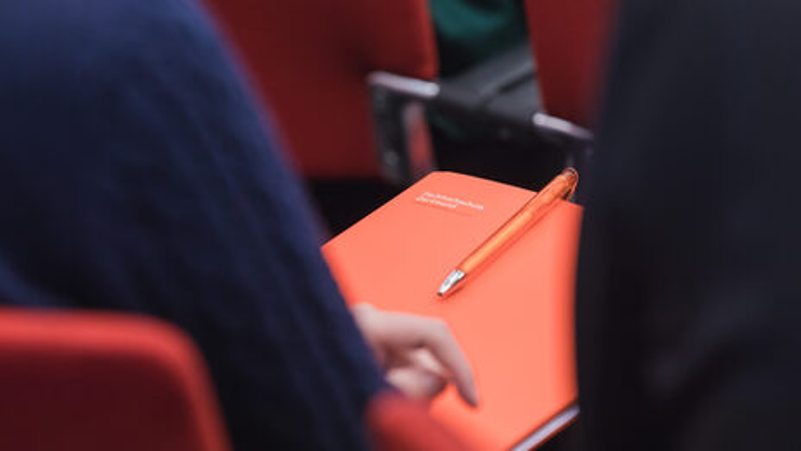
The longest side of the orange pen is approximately 13.6cm.
